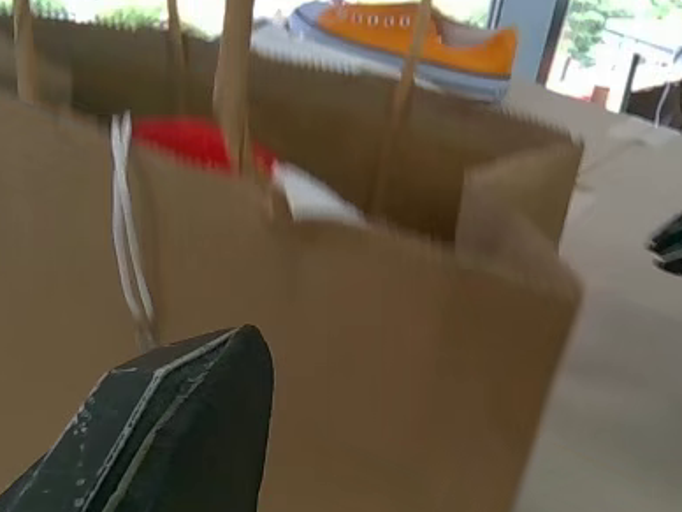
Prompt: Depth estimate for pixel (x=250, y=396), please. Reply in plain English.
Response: I'd say 0.09 metres.

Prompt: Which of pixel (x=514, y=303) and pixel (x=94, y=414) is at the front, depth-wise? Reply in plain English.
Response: Going with pixel (x=94, y=414).

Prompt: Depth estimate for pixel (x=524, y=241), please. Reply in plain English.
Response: Looks like 0.17 metres.

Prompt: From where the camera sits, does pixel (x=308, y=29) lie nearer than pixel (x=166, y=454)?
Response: no

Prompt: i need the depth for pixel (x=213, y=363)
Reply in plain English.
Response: Somewhere near 0.08 metres.

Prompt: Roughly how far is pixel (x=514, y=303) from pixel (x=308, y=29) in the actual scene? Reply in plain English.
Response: ~0.66 metres

